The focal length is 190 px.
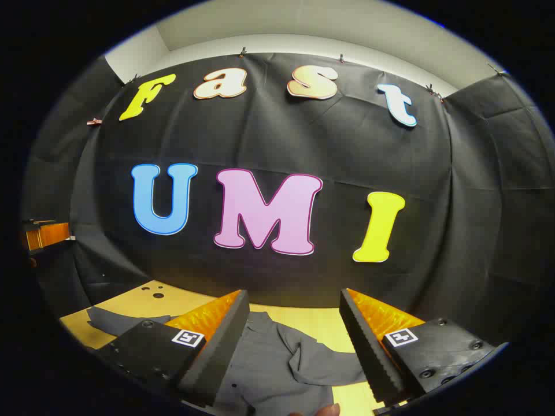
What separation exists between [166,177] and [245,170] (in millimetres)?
256

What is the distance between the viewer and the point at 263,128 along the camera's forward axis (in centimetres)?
43.7

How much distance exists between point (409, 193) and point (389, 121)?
0.249 metres

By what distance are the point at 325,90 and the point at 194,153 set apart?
39.7cm

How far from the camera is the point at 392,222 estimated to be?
1.556 feet

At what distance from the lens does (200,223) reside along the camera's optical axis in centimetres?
52.8

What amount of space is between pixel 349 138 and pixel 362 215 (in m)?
0.248

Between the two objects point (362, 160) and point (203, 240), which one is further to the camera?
point (203, 240)

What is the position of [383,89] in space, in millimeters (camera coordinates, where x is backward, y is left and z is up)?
(-346, -277, 375)

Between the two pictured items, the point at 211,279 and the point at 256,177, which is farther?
the point at 211,279

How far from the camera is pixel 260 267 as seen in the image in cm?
54.6

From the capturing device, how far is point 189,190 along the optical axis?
1.659 ft

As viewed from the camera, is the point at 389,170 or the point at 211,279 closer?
the point at 389,170

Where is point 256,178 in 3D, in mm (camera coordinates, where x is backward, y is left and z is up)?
(-488, 57, 88)

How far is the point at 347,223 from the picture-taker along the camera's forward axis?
497 mm

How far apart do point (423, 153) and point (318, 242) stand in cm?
45.3

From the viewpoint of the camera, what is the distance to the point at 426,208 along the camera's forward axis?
45.0cm

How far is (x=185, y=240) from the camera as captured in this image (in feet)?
1.784

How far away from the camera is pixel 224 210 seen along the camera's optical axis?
1.673 feet

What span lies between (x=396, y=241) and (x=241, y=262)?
19.50 inches

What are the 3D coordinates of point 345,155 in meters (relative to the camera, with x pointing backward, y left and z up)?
(-0.458, -0.180, 0.161)
